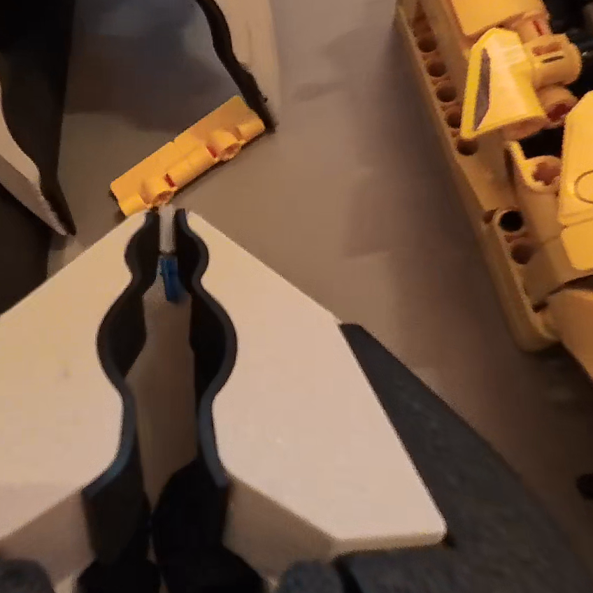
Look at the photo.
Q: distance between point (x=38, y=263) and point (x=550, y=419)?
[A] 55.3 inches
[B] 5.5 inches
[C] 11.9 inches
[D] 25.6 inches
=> [B]
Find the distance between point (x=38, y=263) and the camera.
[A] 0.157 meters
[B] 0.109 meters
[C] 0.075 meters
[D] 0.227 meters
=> [A]
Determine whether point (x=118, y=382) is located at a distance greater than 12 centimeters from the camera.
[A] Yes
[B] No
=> [B]
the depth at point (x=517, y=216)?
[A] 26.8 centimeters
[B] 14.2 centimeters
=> [B]
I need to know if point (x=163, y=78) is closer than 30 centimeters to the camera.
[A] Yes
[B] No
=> [A]
